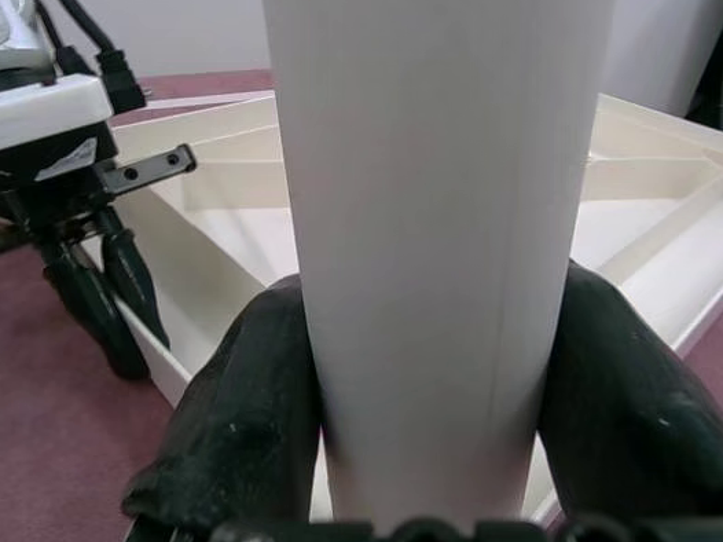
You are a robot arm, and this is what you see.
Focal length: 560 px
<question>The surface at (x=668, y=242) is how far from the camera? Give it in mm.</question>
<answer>337 millimeters</answer>
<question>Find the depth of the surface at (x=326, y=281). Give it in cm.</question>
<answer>6.7 centimeters</answer>
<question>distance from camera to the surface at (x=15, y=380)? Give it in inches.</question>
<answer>8.6 inches</answer>
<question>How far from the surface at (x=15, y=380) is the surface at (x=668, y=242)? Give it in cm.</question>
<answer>34.9 centimeters</answer>
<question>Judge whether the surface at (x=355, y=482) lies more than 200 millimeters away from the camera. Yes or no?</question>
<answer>no</answer>
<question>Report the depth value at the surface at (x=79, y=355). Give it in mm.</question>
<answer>230 millimeters</answer>
